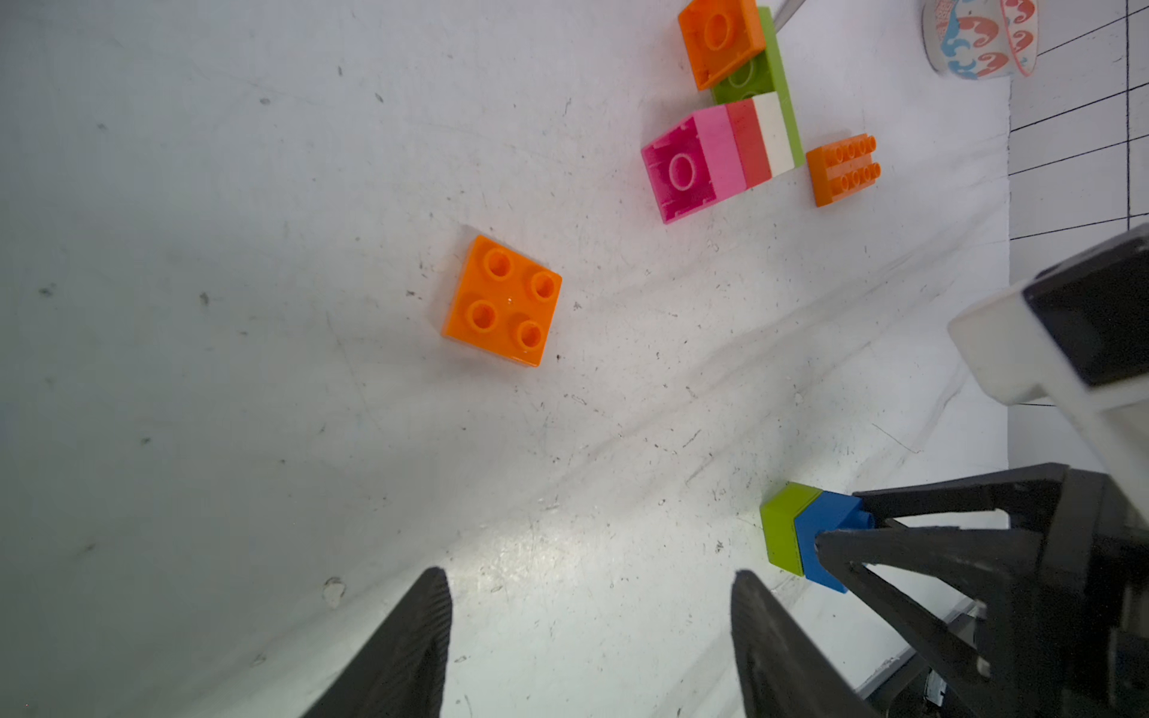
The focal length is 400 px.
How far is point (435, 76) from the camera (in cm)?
12.6
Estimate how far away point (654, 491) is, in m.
0.175
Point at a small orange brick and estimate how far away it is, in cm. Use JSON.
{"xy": [841, 167], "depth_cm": 24.8}
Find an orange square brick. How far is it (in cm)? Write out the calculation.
Pixel: (502, 303)
Edge pixels: (489, 351), (521, 255)
Size in the image = sqrt((521 - 489)^2 + (351 - 255)^2) = 101 px
True size ≈ 3.1 cm
Depth = focal length * true size / size in the image = 400 * 3.1 / 101 = 12.3 cm
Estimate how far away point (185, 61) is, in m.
0.095
